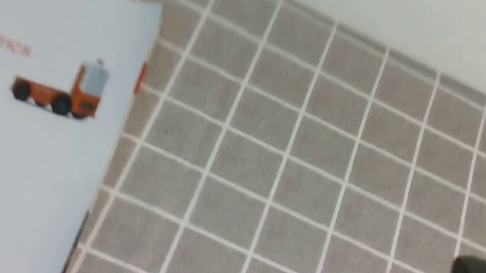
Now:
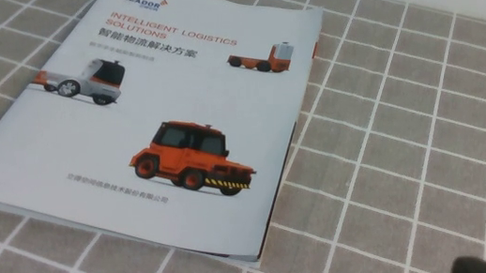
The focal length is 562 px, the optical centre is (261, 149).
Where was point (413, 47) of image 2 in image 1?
[272, 78]
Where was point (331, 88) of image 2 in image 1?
[152, 145]
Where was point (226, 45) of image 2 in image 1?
[14, 55]
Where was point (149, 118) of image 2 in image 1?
out of view
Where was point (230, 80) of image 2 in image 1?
[9, 123]
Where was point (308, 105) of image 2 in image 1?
[114, 174]
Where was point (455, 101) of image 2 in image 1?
[300, 177]
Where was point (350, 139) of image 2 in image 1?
[157, 237]
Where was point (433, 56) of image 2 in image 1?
[292, 97]
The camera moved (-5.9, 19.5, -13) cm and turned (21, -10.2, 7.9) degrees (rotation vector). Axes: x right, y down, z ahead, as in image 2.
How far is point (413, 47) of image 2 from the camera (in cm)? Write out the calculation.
Match in image 1: (272, 78)
Lens distortion: small
Without the rotation = (272, 78) rotated by (-21, 10.2, -7.9) degrees = (380, 279)
Shift in y = 279 - 47 = 232 px
Pixels from centre = 279 - 149 = 130 px
Depth = (focal length · move down - pixels from centre · move ahead) / shift = (562 · 19.5 - 130 · (-13)) / 232 = (10959 - (-1690)) / 232 = 12649 / 232 = 54.5 cm
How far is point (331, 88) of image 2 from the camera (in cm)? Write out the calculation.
Match in image 1: (152, 145)
Lens distortion: small
Without the rotation = (152, 145) rotated by (-21, 10.2, -7.9) degrees = (266, 367)
Shift in y = 367 - 88 = 279 px
Pixels from centre = 367 - 149 = 218 px
Depth = (focal length · move down - pixels from centre · move ahead) / shift = (562 · 19.5 - 218 · (-13)) / 279 = (10959 - (-2834)) / 279 = 13793 / 279 = 49.4 cm
